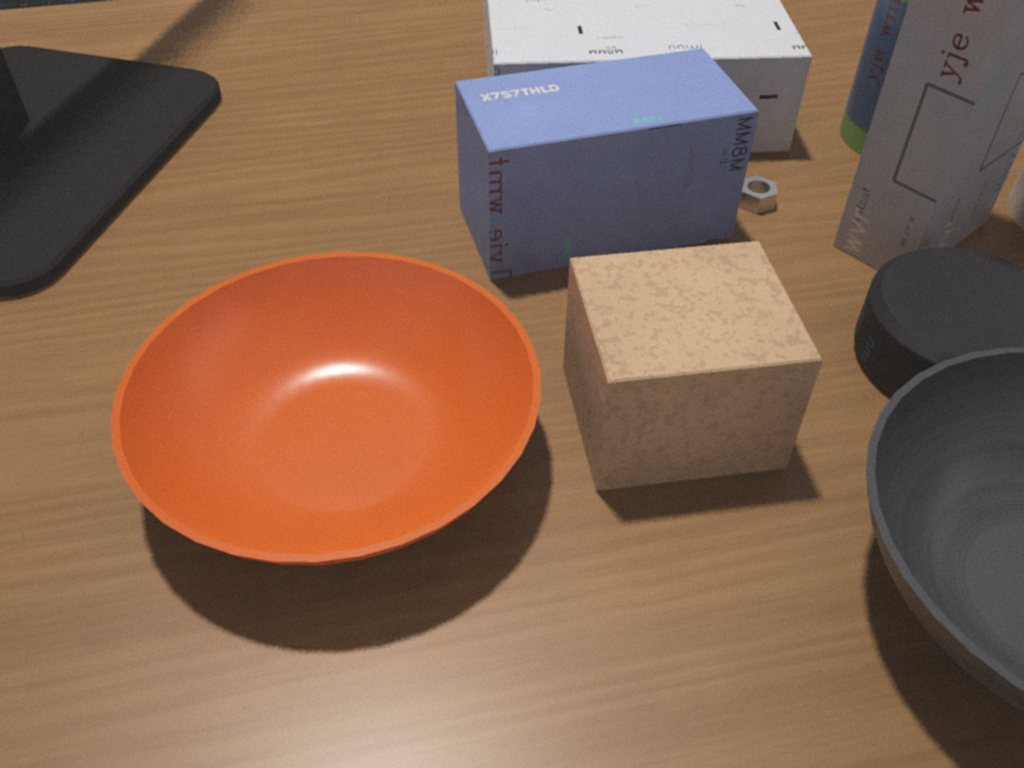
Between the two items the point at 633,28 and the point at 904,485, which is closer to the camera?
the point at 904,485

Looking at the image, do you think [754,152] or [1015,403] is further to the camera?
[754,152]

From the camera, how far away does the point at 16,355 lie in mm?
438

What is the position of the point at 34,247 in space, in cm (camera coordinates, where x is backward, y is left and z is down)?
(-47.8, 24.0, -6.9)

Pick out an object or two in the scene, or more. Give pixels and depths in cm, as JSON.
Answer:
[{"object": "nut", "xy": [758, 194], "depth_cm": 51.3}, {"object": "box", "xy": [685, 364], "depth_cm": 34.6}]

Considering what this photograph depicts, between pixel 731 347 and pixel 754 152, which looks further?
pixel 754 152

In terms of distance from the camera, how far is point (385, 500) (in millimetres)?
377

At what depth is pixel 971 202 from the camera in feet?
1.566

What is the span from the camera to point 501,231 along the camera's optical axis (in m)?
0.457

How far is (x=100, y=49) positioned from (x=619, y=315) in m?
0.470

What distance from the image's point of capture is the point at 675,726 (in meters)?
0.318

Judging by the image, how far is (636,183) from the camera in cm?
45.9

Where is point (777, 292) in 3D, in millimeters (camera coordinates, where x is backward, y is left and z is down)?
(-374, -104, -36)

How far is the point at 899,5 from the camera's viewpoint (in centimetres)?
49.8

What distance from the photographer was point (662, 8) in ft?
1.825

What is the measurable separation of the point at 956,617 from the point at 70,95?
21.93 inches

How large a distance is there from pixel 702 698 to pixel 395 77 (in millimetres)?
449

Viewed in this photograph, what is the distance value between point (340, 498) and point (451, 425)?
5.7cm
